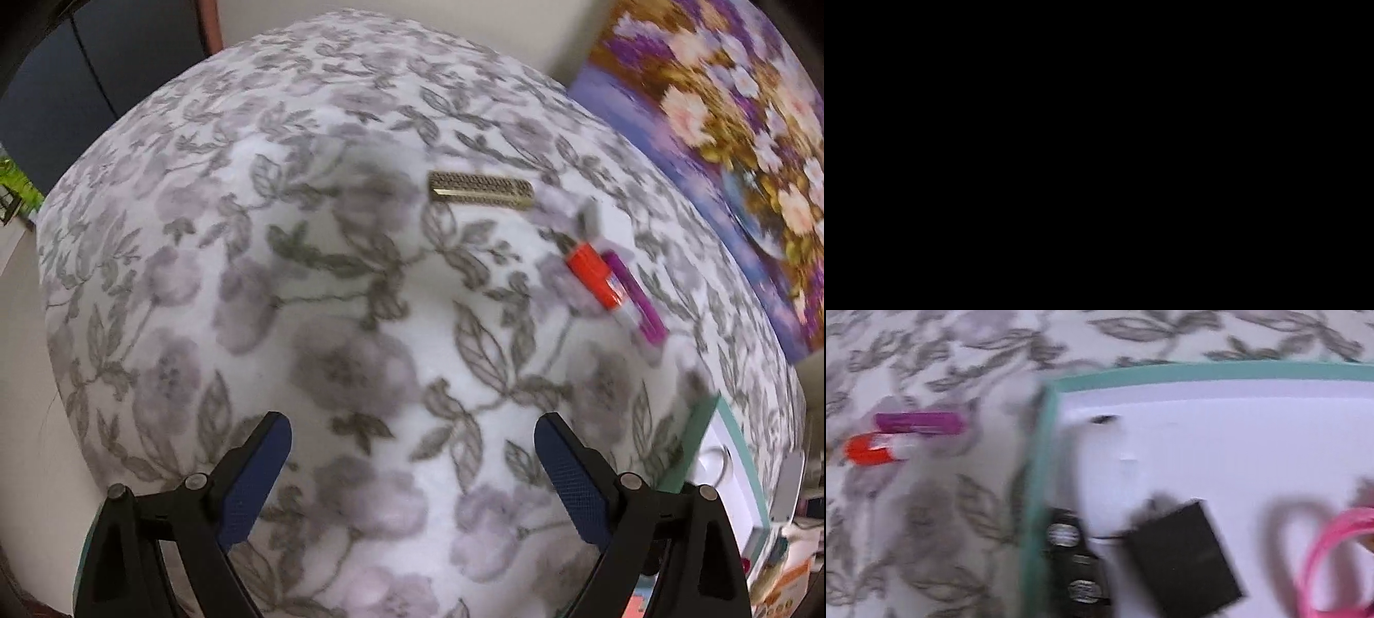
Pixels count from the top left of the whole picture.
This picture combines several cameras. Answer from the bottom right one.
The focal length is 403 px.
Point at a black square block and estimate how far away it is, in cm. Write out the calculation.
Position in the image: (1185, 564)
Edges: (1142, 584), (1222, 545)
Size in pixels = √((1222 - 1142)² + (584 - 545)²) = 89 px
True size ≈ 3.9 cm
Distance = focal length · true size / size in pixels = 403 · 3.9 / 89 = 17.7 cm
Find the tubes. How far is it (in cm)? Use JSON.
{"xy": [920, 423], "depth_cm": 25.5}
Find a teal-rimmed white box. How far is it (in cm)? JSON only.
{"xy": [1264, 370], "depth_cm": 21.2}
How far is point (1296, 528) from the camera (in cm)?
20.0
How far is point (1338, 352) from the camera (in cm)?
23.9
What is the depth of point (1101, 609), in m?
0.176
